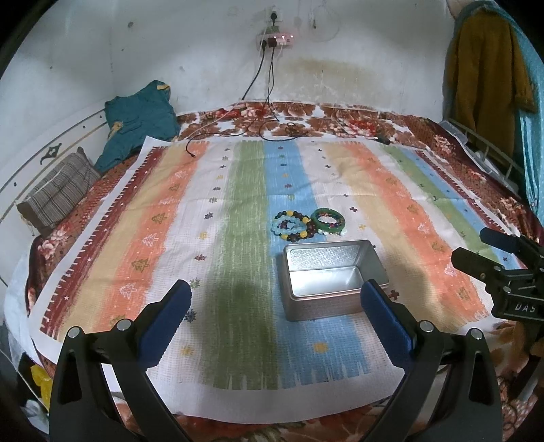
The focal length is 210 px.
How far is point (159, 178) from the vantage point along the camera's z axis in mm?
586

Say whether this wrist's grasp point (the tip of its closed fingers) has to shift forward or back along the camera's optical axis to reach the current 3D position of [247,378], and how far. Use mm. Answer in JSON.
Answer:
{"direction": "forward", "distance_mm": 75}

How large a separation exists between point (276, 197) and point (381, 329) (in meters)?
0.447

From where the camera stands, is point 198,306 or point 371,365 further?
point 198,306

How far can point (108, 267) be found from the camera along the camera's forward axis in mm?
328

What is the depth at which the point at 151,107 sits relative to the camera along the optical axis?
2.692 feet

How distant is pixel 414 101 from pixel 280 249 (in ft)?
4.332

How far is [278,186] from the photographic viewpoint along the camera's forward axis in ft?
1.785

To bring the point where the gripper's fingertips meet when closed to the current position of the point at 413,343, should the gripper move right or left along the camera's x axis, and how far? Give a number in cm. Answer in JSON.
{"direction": "right", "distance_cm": 5.1}

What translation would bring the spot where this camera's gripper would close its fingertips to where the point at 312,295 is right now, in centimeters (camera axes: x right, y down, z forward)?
(4.6, 5.3, 11.3)

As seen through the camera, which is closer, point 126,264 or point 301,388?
point 301,388

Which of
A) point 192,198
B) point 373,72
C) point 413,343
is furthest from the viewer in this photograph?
point 373,72

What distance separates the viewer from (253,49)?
2.581 ft

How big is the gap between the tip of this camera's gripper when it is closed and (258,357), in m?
0.171

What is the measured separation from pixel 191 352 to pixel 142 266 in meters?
0.203

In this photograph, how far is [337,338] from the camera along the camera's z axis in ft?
0.828

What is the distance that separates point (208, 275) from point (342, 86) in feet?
3.767

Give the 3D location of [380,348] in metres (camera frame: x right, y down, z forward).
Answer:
(0.147, 0.174, 0.228)

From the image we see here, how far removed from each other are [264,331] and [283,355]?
0.044 metres

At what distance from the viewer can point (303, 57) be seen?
82.7 centimetres

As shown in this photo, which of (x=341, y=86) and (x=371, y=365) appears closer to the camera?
(x=371, y=365)

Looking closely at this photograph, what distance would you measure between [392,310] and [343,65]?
4.018ft

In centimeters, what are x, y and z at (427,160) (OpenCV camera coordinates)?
(71.1, -29.7, 75.5)

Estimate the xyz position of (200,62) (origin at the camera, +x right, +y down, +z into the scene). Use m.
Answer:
(-0.403, -0.861, 0.811)

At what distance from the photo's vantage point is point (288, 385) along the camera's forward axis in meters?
0.196

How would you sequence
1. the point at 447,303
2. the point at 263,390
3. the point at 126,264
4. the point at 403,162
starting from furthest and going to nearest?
the point at 403,162, the point at 126,264, the point at 447,303, the point at 263,390

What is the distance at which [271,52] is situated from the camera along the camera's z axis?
801mm
